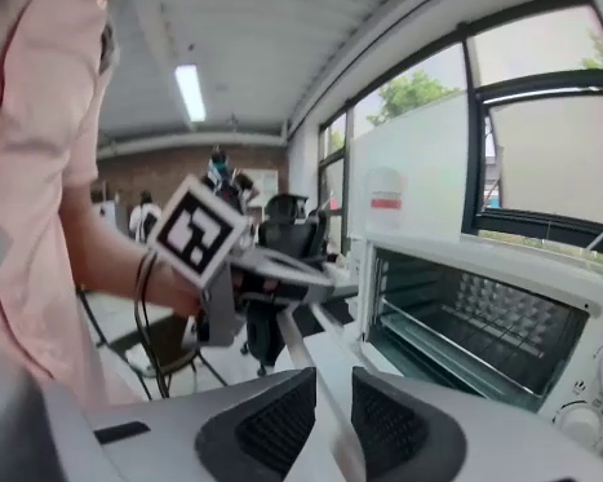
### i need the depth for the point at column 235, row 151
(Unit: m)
3.77

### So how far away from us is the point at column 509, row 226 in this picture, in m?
0.73

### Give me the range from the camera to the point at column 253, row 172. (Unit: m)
3.82

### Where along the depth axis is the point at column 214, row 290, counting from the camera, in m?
0.16

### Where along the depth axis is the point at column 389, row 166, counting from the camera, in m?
1.76

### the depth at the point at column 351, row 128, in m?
2.37

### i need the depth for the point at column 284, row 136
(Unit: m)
3.80

